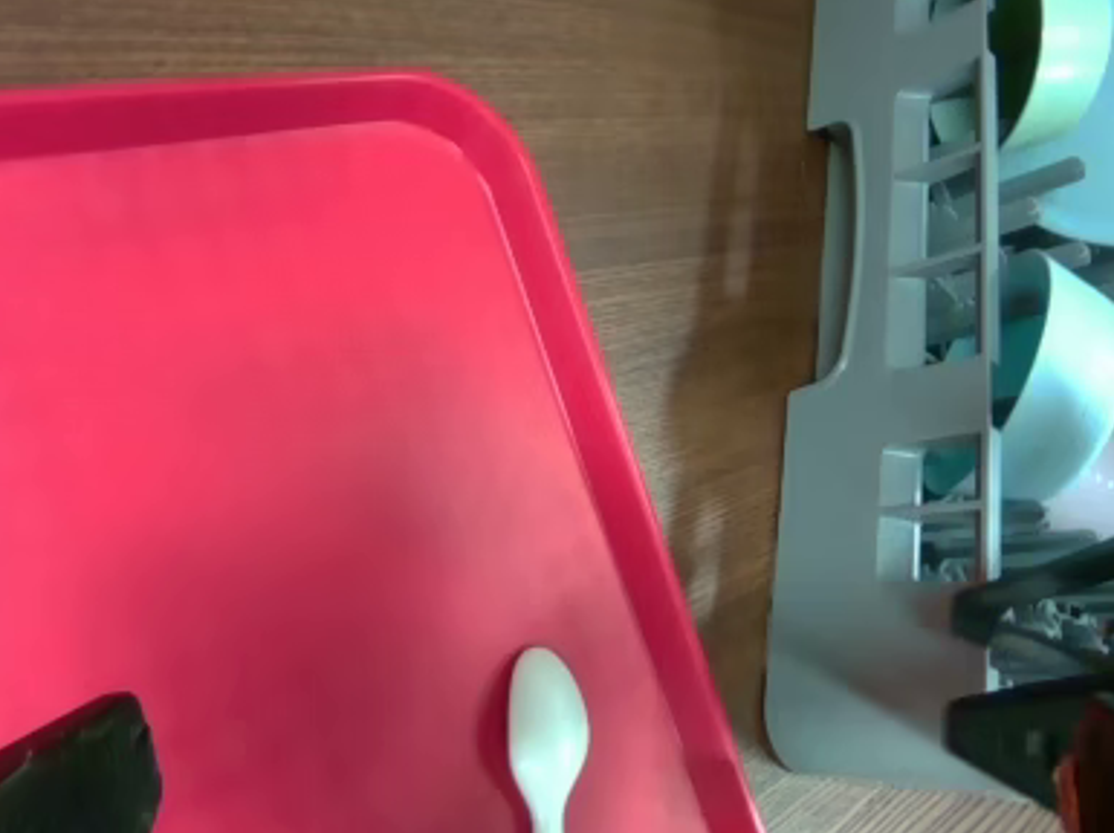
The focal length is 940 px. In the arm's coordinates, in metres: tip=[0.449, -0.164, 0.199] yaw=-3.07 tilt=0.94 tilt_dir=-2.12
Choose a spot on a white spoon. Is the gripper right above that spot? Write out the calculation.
White spoon: at (548, 721)
Going straight down, the gripper lands at: (139, 684)
Error right in the image ≈ 0.129 m
Error up in the image ≈ -0.013 m
Image right, in the arm's axes = (cos(yaw), sin(yaw)) = (cos(-3.07), sin(-3.07)) = (-0.997, -0.072)
Image up, in the arm's axes = (-sin(yaw), cos(yaw)) = (0.072, -0.997)
Move = error right * image right + error up * image up = 0.129 * (-0.997, -0.072) + (-0.013) * (0.072, -0.997) = (-0.130, 0.004) m
Goal = tip + move = (0.449, -0.164) + (-0.130, 0.004) = (0.319, -0.160) m
Distance to move = sqrt((-0.130)^2 + 0.004^2) = 0.130 m
Lined up (within 0.02 m)? 0.130 >= 0.02, so no
